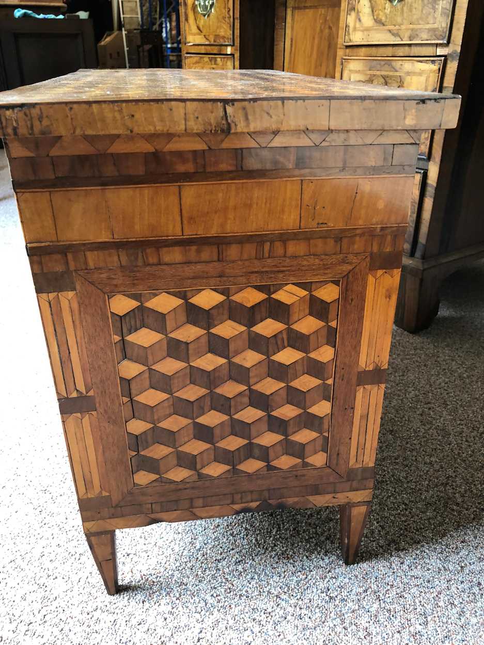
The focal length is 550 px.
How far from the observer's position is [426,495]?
1.02 m

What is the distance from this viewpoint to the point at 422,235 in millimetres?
1474

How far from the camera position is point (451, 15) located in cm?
124

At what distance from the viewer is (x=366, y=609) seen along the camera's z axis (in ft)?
2.65

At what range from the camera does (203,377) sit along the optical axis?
69cm

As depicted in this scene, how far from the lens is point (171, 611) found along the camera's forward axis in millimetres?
812

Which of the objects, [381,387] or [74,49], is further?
[74,49]

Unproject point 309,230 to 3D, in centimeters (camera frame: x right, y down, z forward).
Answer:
(8, -10, 63)

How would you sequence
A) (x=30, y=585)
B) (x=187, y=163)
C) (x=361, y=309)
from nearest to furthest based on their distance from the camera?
(x=187, y=163) → (x=361, y=309) → (x=30, y=585)

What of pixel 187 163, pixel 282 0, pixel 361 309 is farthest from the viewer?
pixel 282 0

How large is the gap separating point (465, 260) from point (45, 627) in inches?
54.3

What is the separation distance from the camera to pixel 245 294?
651 mm

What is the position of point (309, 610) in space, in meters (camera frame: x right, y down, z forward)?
(0.10, 0.42, 0.81)

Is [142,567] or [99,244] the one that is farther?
[142,567]

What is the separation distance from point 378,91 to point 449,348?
3.44ft

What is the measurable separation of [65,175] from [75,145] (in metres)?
0.03

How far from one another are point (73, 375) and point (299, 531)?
0.50 m

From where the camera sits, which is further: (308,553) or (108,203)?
(308,553)

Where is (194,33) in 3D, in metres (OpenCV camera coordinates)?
(-0.18, -1.14, 2.17)

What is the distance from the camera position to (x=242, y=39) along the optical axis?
2197mm

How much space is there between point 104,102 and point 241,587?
0.71m

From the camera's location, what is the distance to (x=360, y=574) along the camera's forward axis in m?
0.86

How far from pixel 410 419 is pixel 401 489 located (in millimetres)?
234
